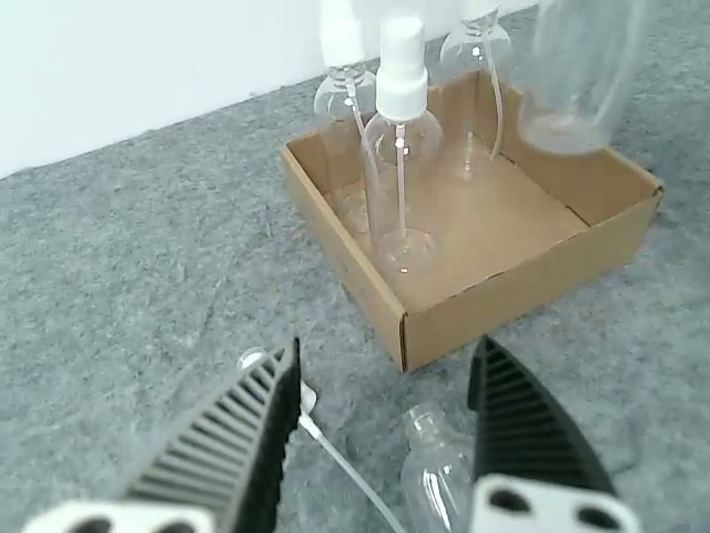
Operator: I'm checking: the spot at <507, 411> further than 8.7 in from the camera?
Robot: no
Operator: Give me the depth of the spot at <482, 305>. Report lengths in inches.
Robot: around 9.0 in
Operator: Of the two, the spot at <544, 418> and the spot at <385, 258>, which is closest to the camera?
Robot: the spot at <544, 418>
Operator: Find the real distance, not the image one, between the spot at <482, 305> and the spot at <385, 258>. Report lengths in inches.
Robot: around 3.0 in
